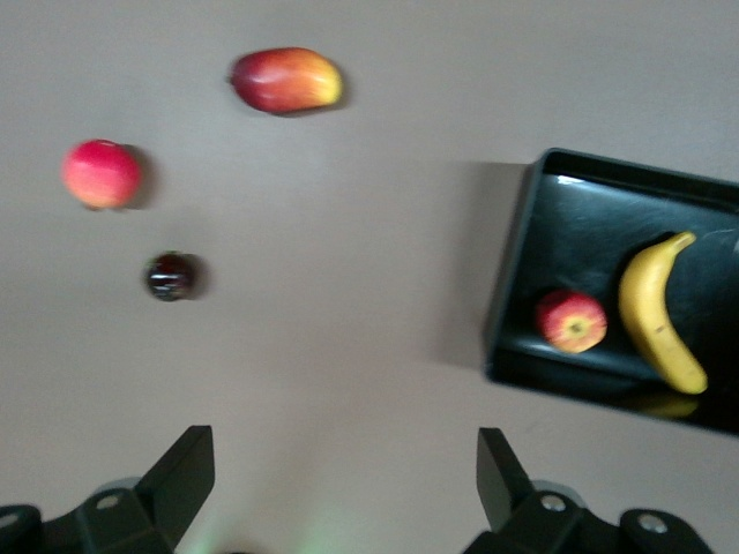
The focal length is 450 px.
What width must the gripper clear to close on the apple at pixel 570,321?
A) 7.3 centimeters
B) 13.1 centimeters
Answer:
A
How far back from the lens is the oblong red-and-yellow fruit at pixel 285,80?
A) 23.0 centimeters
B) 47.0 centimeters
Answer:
B
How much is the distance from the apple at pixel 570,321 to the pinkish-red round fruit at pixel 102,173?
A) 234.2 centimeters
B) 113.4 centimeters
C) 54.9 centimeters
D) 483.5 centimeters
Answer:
C
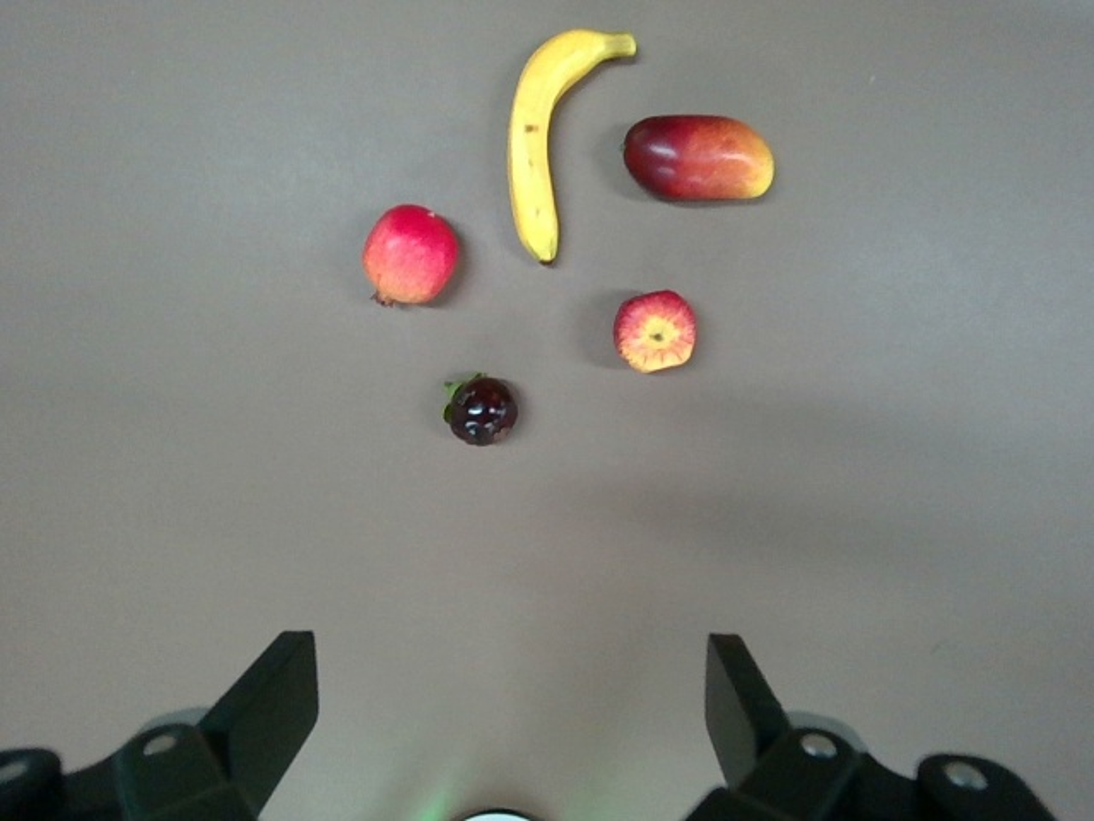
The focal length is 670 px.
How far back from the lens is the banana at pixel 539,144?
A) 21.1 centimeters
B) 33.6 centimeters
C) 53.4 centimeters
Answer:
C
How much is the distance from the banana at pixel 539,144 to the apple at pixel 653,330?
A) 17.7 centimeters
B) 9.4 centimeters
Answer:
A
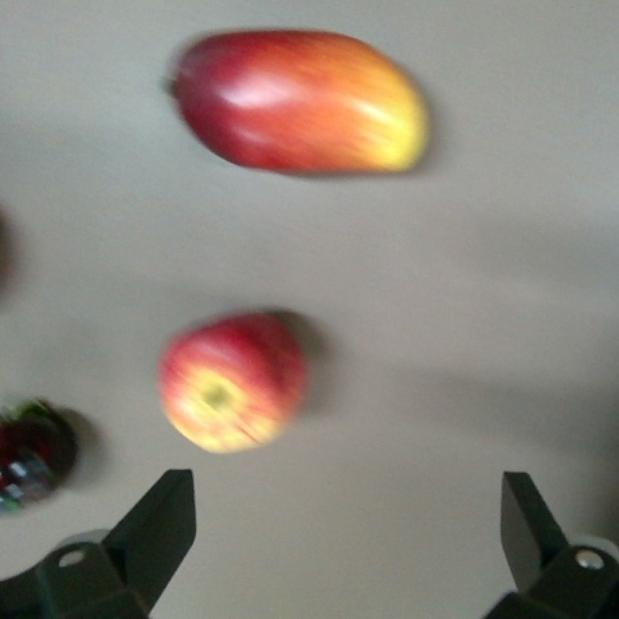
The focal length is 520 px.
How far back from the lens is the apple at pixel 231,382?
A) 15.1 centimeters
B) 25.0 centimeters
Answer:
B
